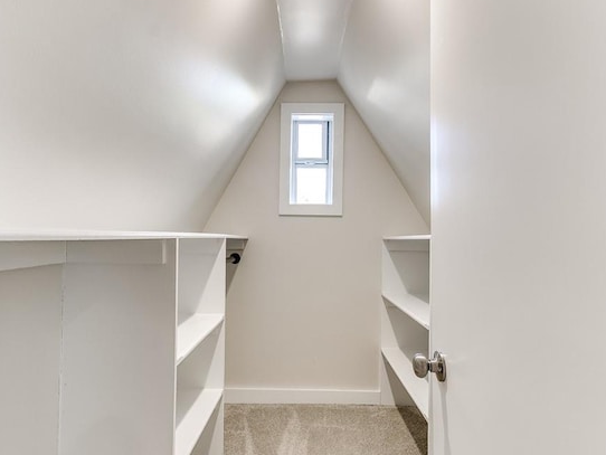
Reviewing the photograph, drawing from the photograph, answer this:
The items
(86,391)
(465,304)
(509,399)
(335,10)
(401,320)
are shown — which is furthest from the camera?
(401,320)

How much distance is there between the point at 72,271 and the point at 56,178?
0.29 metres

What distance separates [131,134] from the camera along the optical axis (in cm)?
120

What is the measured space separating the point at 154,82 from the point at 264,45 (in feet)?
2.89

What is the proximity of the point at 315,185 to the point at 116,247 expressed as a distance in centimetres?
191

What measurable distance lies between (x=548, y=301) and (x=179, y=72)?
45.1 inches

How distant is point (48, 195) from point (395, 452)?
2.00 metres

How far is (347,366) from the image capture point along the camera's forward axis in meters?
2.79

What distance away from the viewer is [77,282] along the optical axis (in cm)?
117

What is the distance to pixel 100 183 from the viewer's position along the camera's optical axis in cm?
121

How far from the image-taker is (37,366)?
1.08 meters

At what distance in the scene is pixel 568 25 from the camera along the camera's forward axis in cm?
44

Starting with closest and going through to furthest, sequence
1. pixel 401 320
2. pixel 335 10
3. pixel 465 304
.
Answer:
1. pixel 465 304
2. pixel 335 10
3. pixel 401 320

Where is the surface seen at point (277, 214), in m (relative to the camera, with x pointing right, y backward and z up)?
(-0.17, -2.78, 0.09)

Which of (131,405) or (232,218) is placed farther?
(232,218)

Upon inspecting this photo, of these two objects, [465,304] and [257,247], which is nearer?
[465,304]

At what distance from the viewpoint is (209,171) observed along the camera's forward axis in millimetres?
2119

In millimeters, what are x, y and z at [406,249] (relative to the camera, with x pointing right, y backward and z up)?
(696, -2731, -150)

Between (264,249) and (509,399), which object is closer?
(509,399)

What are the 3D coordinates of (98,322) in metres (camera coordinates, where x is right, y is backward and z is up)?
(-0.58, -1.16, -0.27)

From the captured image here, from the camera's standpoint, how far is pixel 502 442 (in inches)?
23.4

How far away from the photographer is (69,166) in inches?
41.0

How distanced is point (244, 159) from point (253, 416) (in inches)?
65.5
